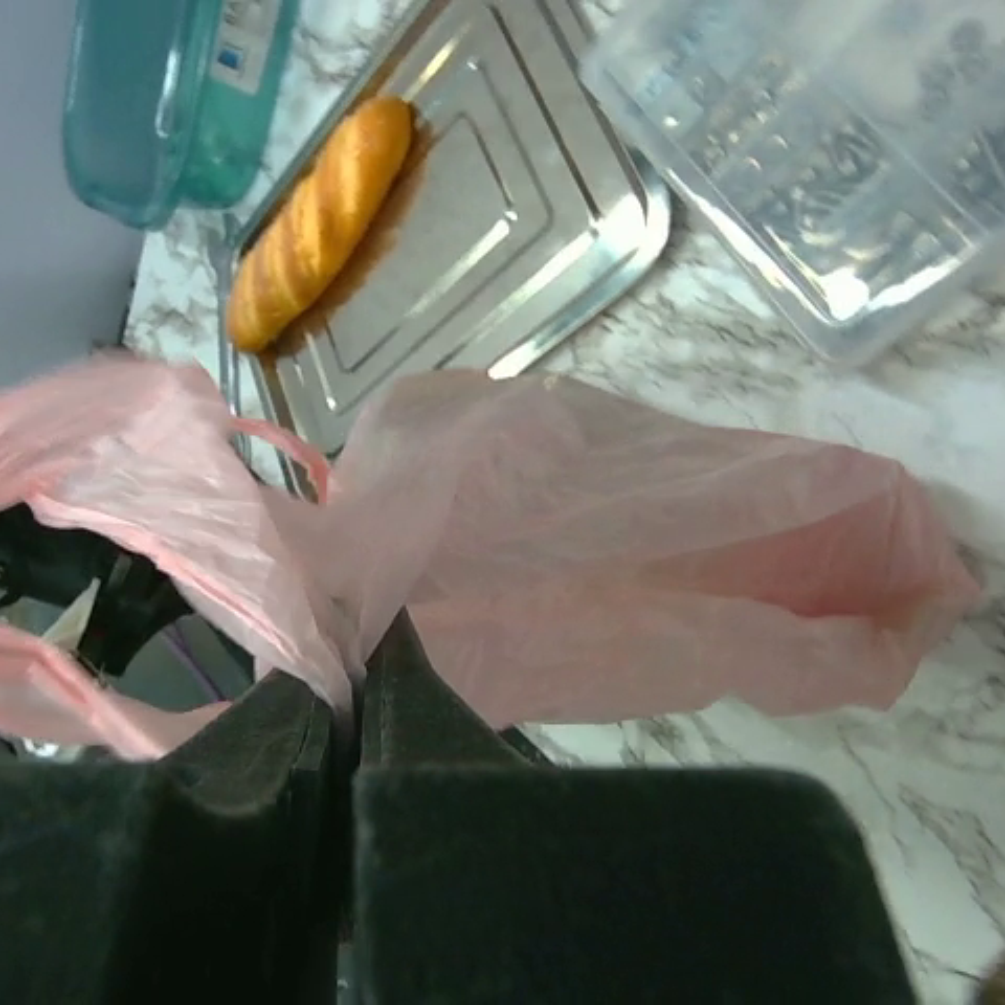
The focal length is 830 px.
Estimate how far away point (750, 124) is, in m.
0.37
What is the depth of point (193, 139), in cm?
61.0
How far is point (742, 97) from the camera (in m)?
0.38
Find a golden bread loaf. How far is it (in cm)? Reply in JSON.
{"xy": [302, 250], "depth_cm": 57.4}
